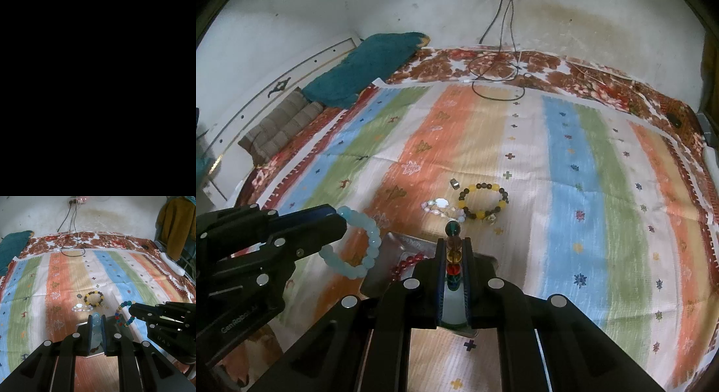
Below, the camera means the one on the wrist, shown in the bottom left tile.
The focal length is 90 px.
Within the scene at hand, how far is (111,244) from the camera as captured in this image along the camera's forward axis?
81.6 cm

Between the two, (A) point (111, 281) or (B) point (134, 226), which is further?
(B) point (134, 226)

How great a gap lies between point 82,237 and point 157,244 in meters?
1.025

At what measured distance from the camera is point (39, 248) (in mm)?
607

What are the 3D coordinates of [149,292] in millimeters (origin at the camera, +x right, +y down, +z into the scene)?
(282, -7, 449)

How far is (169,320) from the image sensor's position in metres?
0.091

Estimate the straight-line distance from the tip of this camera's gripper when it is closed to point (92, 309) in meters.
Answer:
0.206

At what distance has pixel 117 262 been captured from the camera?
600 millimetres

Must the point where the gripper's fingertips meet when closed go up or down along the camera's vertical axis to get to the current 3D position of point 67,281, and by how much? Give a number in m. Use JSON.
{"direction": "up", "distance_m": 0.094}

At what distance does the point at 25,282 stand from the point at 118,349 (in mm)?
506

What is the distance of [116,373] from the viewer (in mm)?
189

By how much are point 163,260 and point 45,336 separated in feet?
4.112

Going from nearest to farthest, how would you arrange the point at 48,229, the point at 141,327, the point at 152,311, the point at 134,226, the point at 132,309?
the point at 152,311, the point at 132,309, the point at 141,327, the point at 48,229, the point at 134,226

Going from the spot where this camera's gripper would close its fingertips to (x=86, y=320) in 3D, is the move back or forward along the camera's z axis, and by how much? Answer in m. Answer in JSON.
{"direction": "forward", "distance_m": 0.174}

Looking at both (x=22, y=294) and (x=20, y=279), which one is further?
(x=20, y=279)

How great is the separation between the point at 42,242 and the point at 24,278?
498mm

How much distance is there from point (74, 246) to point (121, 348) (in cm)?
79.1

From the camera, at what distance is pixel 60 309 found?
311 millimetres

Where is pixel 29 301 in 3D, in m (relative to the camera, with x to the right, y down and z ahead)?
(-0.280, 0.028, 0.304)

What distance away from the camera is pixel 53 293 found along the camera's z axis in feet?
1.160

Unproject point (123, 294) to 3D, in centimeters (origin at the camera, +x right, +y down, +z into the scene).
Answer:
(11.2, 0.2, 40.3)

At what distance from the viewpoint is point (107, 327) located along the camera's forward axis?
0.091 meters

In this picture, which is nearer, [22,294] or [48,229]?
[22,294]

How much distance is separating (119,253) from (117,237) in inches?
13.39

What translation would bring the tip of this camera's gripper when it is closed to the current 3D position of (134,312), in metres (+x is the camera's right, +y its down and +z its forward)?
(0.065, -0.005, 0.020)

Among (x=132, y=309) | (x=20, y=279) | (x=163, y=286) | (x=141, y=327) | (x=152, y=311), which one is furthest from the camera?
(x=163, y=286)

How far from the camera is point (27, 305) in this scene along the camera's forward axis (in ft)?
0.952
